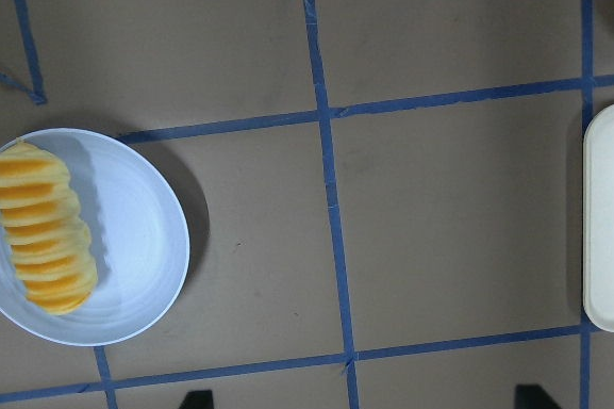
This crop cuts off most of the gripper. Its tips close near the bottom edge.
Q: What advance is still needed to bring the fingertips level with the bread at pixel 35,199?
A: Estimated 9.9 in.
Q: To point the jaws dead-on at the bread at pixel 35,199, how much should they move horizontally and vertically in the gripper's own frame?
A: You'd move 9.9 in to the left and 1.9 in up.
